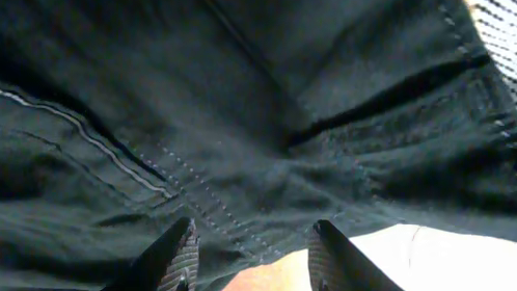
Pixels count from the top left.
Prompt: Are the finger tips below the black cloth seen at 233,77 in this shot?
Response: yes

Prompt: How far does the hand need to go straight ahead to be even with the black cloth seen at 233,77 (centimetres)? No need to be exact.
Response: 5

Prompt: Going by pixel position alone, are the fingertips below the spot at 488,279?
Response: no

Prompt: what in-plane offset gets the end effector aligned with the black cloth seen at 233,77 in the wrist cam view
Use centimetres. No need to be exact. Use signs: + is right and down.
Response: (-1, -3)

